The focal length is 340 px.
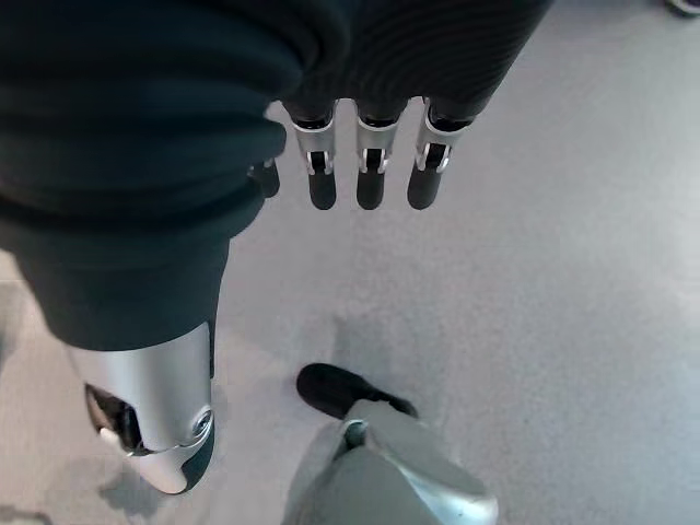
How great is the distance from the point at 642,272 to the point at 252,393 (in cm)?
72.6

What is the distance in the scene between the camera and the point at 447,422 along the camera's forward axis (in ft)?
1.870

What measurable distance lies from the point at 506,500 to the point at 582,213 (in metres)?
0.522

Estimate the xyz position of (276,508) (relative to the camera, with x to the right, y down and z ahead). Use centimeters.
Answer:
(-9.0, 35.0, 53.1)

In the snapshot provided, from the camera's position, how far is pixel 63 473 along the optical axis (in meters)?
0.518

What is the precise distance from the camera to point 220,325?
58.6 centimetres

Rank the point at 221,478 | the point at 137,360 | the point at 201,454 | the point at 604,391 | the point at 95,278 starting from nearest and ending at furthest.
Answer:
the point at 95,278 → the point at 137,360 → the point at 201,454 → the point at 221,478 → the point at 604,391

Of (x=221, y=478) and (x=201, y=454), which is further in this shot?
(x=221, y=478)

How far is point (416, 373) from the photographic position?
58.5 centimetres

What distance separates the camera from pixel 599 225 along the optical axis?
64.9cm

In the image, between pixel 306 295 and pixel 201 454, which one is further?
pixel 306 295

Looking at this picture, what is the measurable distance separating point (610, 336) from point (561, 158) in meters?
0.347

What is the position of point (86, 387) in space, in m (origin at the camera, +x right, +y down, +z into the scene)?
(-0.070, 0.031, 0.098)

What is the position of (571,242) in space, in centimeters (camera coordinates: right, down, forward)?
(43.5, -6.8, 64.0)

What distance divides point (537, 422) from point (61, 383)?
76.8cm

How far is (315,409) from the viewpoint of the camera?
56.7 centimetres

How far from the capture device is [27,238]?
61mm

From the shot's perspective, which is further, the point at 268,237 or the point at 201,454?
the point at 268,237

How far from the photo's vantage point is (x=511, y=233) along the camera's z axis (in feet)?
2.105

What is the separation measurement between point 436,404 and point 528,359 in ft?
0.581

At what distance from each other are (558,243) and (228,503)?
71.1 centimetres

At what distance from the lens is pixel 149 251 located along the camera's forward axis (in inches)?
2.64

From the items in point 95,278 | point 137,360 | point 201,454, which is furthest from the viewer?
point 201,454
